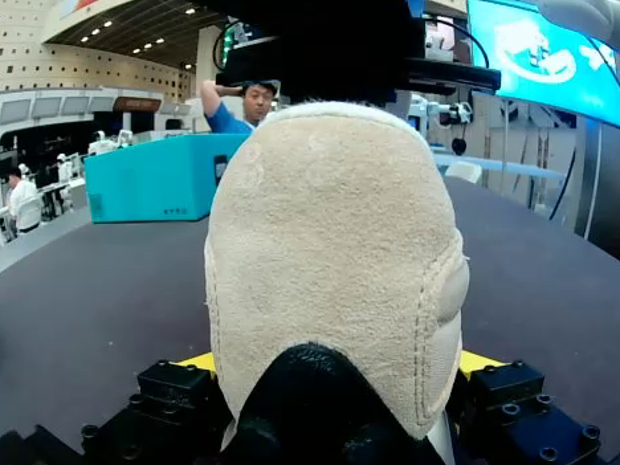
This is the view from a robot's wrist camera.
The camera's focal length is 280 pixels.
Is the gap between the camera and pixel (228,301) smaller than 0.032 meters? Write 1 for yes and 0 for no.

0

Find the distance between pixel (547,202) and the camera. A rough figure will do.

2.09 meters

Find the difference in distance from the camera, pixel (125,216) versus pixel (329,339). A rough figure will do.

0.39 meters

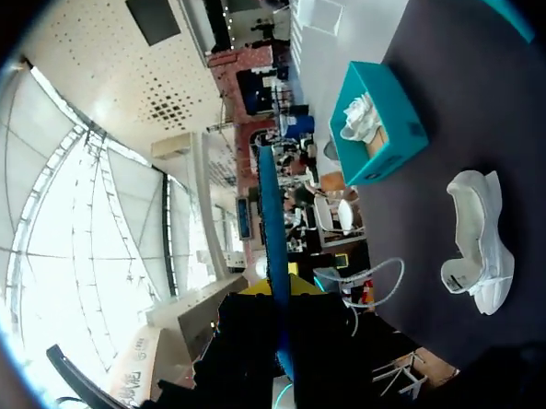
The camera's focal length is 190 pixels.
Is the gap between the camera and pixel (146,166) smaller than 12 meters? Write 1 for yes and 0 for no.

1

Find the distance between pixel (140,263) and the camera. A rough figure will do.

5.15 meters

